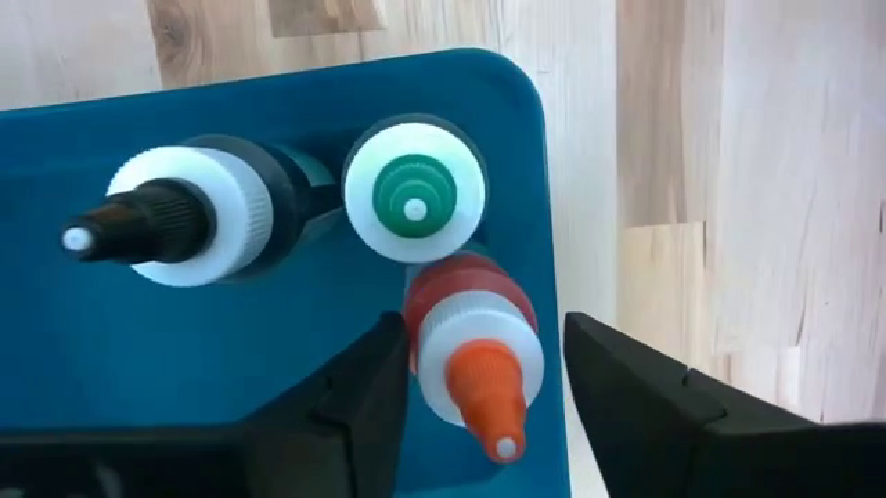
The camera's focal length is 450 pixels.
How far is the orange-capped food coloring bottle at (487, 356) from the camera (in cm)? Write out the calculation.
Physical size ≈ 2.6 cm
Edges: (414, 370), (541, 347)
Size in pixels = √((541 − 414)² + (370 − 347)²) = 129 px
Depth = focal length × physical size / size in pixels = 450 × 2.6 / 129 = 9.1 cm
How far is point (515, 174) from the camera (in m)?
0.119
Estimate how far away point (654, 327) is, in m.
0.199
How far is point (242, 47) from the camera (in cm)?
16.8
